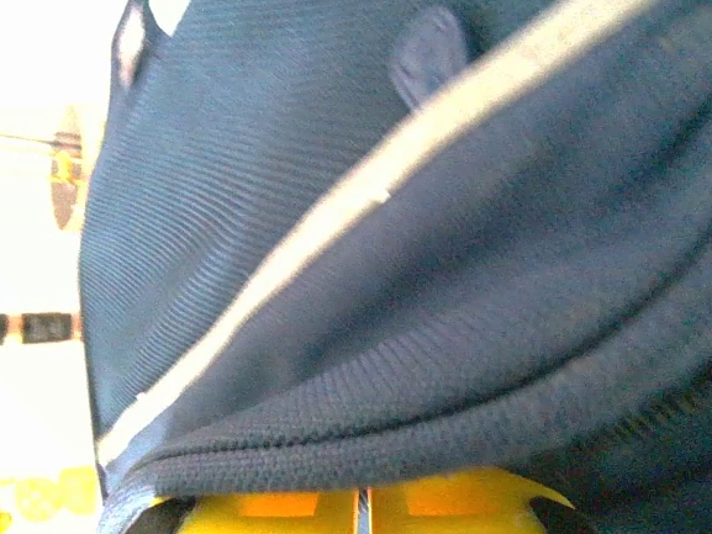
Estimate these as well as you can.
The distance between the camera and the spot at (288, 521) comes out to 68 mm.
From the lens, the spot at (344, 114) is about 104 mm away.
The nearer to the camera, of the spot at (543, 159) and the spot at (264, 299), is the spot at (543, 159).
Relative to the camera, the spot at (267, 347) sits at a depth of 111 mm.
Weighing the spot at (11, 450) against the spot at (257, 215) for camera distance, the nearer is the spot at (257, 215).
